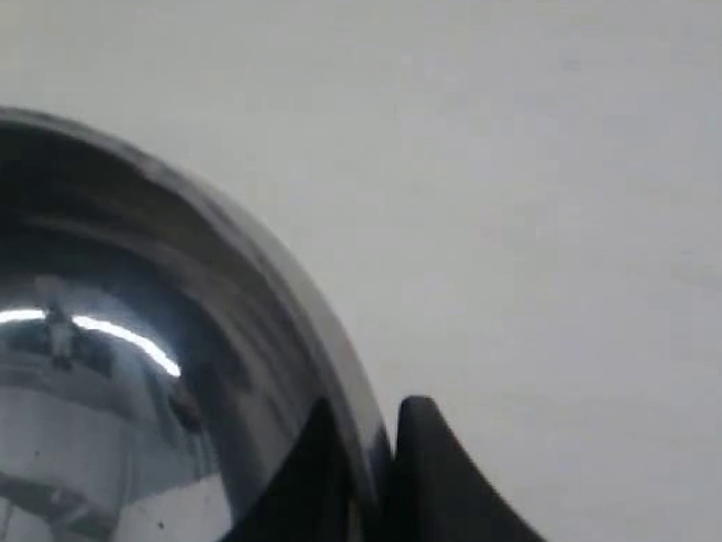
Q1. Which would the camera see as farther away: the ribbed steel bowl at (100, 420) or pixel (266, 541)?
A1. The ribbed steel bowl at (100, 420)

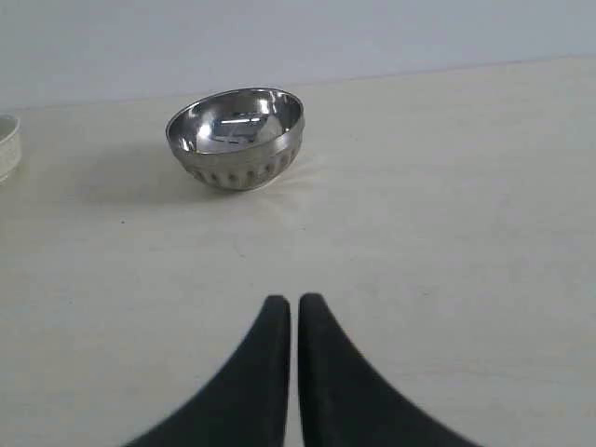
Q2. Which would the camera see as farther away: pixel (424, 346) or the smaller ribbed steel bowl at (237, 137)?
A2. The smaller ribbed steel bowl at (237, 137)

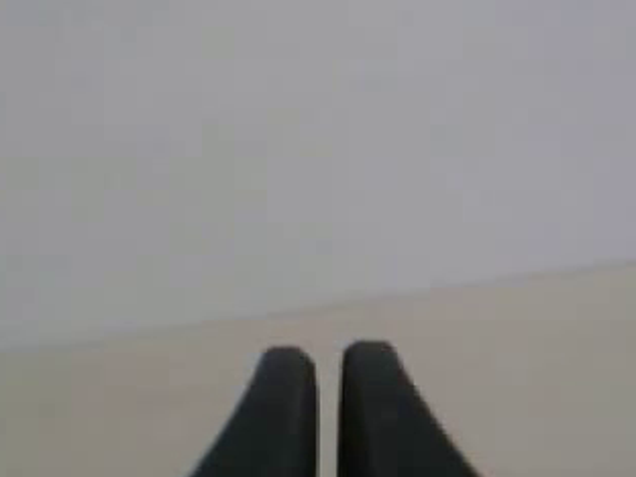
Q3. Which would the camera see as farther away: pixel (435, 441) or pixel (496, 319)?
A3. Pixel (496, 319)

